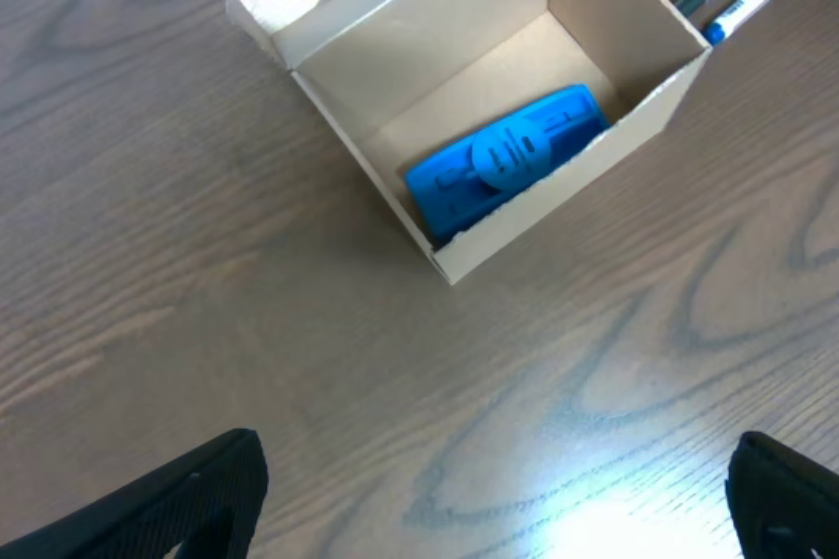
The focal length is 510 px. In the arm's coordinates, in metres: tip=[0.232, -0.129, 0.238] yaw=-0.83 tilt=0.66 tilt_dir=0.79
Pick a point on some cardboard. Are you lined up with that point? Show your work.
Cardboard: pixel (414, 69)
Spot straight below the gripper: (502, 405)
Offset right in the picture ≈ -0.062 m
Offset up in the picture ≈ 0.227 m
Picture right, in the arm's axes = (cos(yaw), sin(yaw)) = (cos(-0.83), sin(-0.83)) = (0.675, -0.738)
Picture up, in the arm's axes = (-sin(yaw), cos(yaw)) = (0.738, 0.675)
Move = offset right * picture right + offset up * picture up = -0.062 * (0.675, -0.738) + 0.227 * (0.738, 0.675) = (0.126, 0.199) m
New position = tip + move = (0.232, -0.129) + (0.126, 0.199) = (0.358, 0.070) m
Length of the move = sqrt(0.126^2 + 0.199^2) = 0.236 m
Lined up (within 0.02 m)? 0.236 >= 0.02, so no
